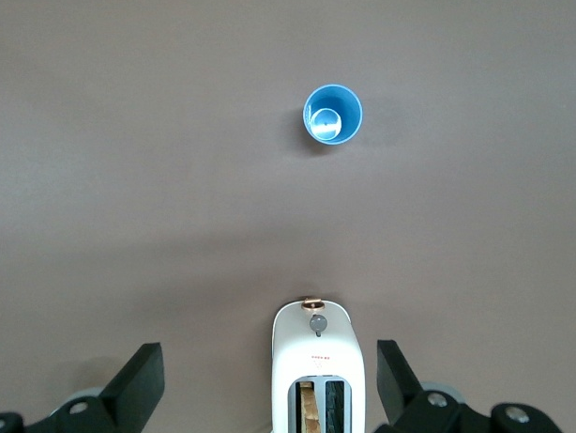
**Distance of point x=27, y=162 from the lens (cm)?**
62.3cm

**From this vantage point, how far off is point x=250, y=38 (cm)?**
59.2cm

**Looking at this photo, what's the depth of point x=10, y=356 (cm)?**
66.8cm

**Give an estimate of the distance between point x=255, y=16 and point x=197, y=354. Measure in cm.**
59.2cm

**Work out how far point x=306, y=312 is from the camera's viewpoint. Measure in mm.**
592mm

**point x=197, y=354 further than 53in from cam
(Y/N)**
N

